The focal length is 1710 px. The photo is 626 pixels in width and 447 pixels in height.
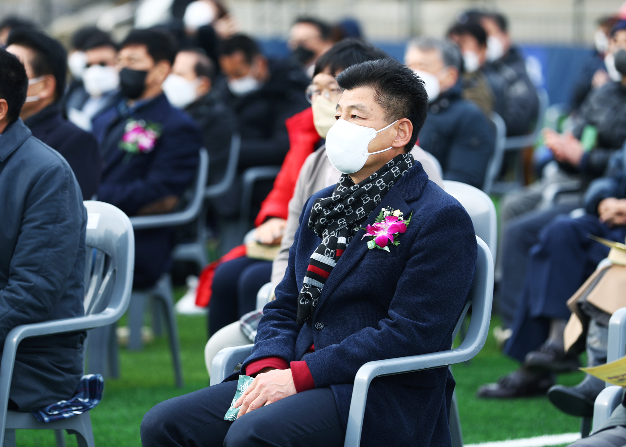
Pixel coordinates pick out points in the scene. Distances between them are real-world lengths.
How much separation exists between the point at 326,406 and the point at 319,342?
15.0 inches

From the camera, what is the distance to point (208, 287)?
836 centimetres

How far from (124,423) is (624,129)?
3477 mm

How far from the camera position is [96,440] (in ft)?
25.3

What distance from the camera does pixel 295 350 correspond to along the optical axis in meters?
5.27

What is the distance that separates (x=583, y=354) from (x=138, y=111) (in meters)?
3.06

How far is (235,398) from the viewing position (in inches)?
197

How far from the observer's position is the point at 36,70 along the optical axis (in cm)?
794

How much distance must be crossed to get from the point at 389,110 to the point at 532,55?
22923 mm

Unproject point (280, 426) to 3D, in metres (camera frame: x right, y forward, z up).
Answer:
(-0.09, 4.58, -0.54)

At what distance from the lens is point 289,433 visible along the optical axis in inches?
181

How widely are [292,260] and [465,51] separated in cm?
935

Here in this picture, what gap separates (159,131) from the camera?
32.8ft

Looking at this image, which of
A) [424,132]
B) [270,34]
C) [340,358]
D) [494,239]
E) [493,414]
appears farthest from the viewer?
[270,34]

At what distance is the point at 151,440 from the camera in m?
4.88

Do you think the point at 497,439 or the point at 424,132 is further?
the point at 424,132

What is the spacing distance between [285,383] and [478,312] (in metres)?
0.70

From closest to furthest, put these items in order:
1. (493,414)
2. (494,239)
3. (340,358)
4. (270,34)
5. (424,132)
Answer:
(340,358) → (494,239) → (493,414) → (424,132) → (270,34)

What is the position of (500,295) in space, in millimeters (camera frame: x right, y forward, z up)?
(1196, 10906, -460)

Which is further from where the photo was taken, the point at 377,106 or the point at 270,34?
the point at 270,34

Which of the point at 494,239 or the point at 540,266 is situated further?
the point at 540,266

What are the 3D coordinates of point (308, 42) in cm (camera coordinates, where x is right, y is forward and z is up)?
(-4, 1564, 165)

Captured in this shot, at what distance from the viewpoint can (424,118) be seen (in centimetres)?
546
